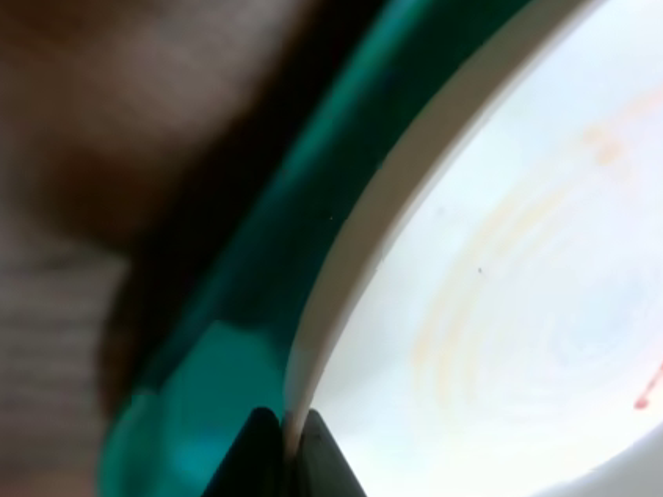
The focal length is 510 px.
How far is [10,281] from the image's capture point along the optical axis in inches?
3.21

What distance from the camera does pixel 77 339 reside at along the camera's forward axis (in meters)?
0.09

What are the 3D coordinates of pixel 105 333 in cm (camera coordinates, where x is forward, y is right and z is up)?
(9.3, -4.3, -1.6)

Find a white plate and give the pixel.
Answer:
(565, 267)

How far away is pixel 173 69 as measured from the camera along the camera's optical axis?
0.07 meters

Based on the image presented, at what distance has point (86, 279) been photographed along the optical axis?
0.284 feet

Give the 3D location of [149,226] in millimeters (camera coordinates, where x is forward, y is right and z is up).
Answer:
(86, -32, 4)

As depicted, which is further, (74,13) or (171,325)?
(171,325)

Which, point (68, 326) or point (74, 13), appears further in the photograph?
point (68, 326)

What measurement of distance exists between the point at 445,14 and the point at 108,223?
6.4 centimetres

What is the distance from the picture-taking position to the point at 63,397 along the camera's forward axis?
0.10 meters

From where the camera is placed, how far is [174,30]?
0.07 metres

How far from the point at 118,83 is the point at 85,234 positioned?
0.03 metres

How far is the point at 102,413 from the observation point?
0.335 feet

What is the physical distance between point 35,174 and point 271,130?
0.126 feet

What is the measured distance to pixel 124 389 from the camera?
0.10 metres
